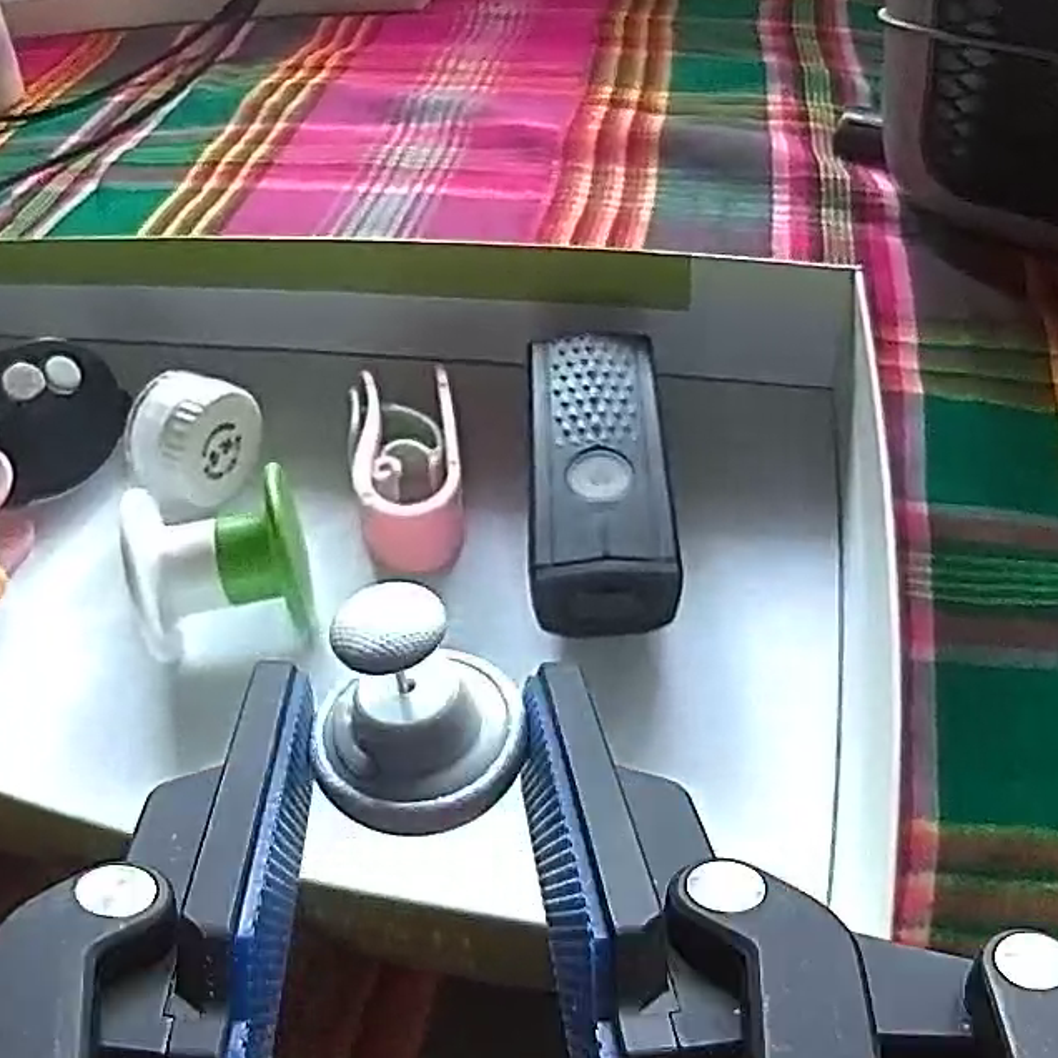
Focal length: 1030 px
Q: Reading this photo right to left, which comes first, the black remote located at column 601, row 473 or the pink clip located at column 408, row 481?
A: The black remote
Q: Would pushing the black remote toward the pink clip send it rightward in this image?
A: No
